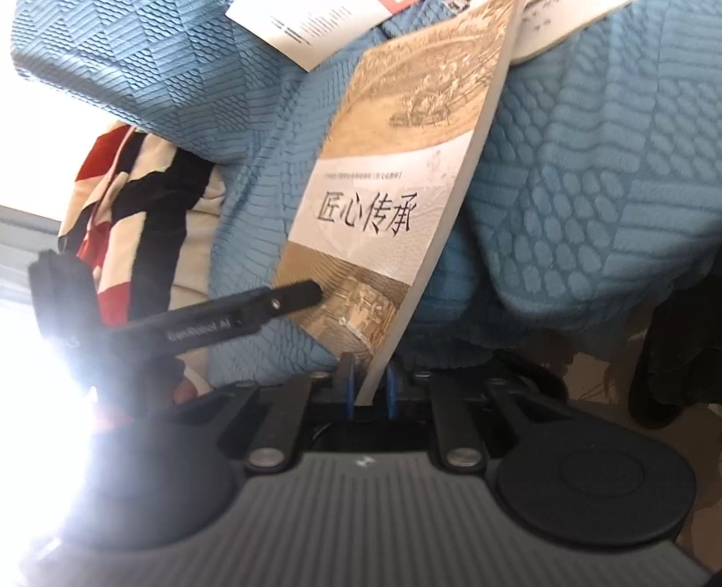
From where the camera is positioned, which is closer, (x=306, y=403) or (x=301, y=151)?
(x=306, y=403)

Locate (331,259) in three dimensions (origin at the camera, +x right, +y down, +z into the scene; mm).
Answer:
(-19, -21, 211)

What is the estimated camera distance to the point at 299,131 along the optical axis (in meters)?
0.342

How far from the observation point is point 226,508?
4.4 centimetres

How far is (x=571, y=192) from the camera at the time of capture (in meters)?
0.125

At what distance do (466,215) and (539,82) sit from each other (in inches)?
3.55

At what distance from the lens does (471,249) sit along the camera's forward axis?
16.8 centimetres

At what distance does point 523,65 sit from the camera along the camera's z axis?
149mm

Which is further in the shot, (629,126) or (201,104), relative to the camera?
(201,104)

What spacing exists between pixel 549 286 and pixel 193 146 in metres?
0.524

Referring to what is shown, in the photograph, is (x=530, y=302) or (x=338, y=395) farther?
(x=530, y=302)

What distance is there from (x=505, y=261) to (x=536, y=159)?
54 millimetres

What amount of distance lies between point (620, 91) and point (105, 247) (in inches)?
25.55

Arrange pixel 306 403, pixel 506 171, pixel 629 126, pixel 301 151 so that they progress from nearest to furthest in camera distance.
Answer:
1. pixel 306 403
2. pixel 629 126
3. pixel 506 171
4. pixel 301 151

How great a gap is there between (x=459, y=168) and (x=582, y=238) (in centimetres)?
6.1

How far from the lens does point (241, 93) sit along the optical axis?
371 millimetres

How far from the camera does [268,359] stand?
0.967ft

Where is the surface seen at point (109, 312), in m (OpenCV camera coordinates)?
(-0.359, 0.031, 0.386)

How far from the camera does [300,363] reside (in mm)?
255

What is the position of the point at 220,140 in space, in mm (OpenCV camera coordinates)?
(-212, -227, 438)

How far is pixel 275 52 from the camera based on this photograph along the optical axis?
33.6cm

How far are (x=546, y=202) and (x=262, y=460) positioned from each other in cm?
14.8

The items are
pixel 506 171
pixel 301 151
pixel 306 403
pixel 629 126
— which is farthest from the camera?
pixel 301 151
